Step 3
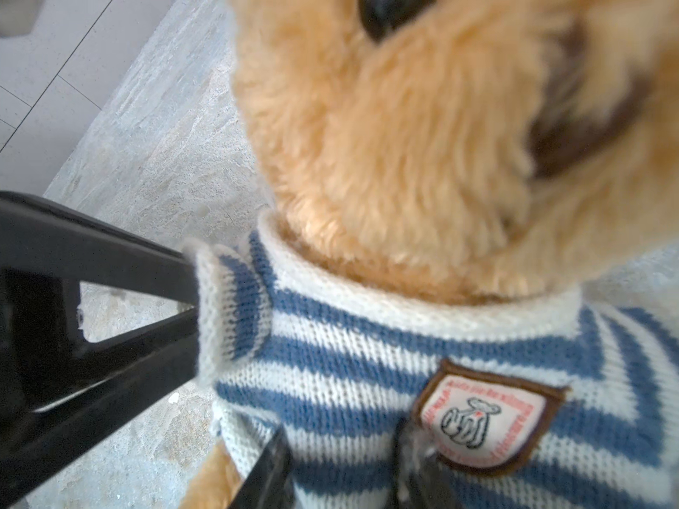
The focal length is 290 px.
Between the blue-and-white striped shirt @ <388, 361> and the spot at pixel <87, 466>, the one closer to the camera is the blue-and-white striped shirt @ <388, 361>.
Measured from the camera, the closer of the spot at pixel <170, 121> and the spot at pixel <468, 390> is the spot at pixel <468, 390>.
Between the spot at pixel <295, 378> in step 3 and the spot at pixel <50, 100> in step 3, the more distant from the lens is the spot at pixel <50, 100> in step 3.
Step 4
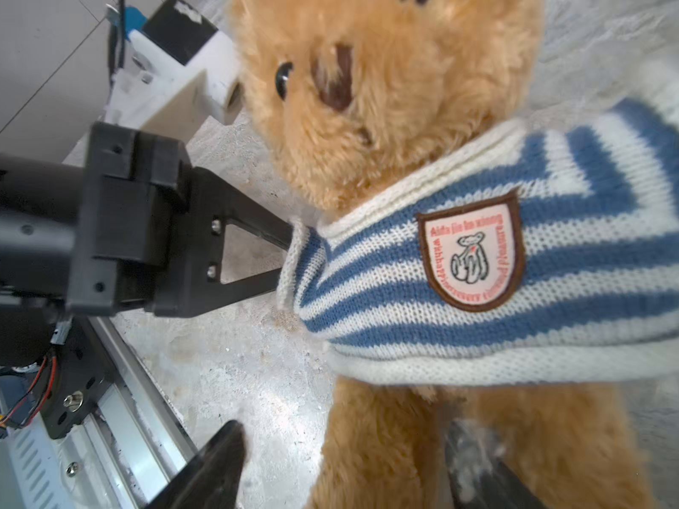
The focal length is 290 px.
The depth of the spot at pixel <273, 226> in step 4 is 17.3 centimetres.
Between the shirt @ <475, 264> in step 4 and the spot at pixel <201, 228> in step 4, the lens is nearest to the shirt @ <475, 264> in step 4.
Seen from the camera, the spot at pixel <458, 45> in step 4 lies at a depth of 9.2 centimetres.
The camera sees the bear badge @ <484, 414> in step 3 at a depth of 7.9 centimetres.
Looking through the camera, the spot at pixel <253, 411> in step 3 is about 8.6 centimetres away.
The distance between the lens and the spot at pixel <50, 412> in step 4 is 25.0 centimetres.
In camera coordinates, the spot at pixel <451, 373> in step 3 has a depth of 7.9 centimetres.
